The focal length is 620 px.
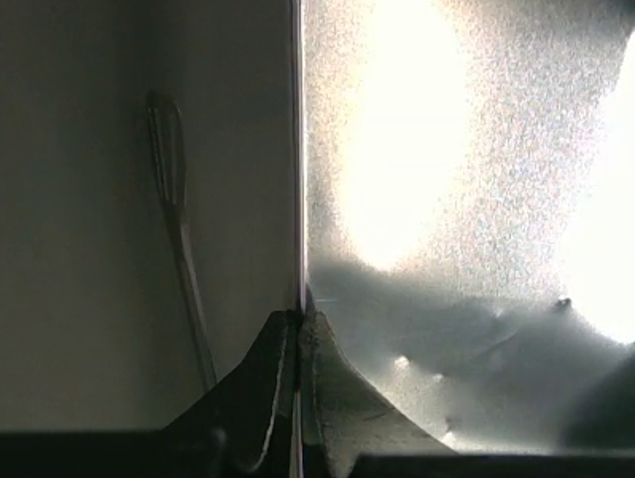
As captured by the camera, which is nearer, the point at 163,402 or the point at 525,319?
the point at 525,319

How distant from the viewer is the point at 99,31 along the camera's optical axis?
0.947 feet

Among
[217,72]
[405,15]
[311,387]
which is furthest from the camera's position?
[217,72]

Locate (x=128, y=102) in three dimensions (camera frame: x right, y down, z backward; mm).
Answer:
(-94, -67, -304)

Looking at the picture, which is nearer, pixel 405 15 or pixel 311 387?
pixel 311 387

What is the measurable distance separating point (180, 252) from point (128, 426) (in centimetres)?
10.2

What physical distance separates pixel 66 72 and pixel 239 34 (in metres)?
0.10

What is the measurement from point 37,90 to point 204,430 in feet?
0.81

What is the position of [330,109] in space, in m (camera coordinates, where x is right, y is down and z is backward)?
(0.003, -0.036, -0.174)

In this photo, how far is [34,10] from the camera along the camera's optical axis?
0.27 metres

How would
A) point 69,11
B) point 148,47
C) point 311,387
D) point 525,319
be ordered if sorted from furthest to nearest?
1. point 148,47
2. point 69,11
3. point 525,319
4. point 311,387

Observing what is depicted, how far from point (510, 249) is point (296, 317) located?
0.09m

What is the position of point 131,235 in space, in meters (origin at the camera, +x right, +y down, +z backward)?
(-0.097, -0.002, -0.320)

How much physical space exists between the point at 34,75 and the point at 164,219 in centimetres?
9.5

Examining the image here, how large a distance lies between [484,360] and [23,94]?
0.23m

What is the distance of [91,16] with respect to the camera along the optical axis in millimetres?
285

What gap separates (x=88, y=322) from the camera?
315mm

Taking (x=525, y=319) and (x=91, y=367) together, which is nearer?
(x=525, y=319)

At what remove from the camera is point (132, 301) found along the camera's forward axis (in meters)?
0.33

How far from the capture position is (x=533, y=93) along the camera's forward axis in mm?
188

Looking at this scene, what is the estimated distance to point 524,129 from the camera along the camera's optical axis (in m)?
0.19

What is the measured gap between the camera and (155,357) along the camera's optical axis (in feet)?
1.13

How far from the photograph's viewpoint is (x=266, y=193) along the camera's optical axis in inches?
14.41
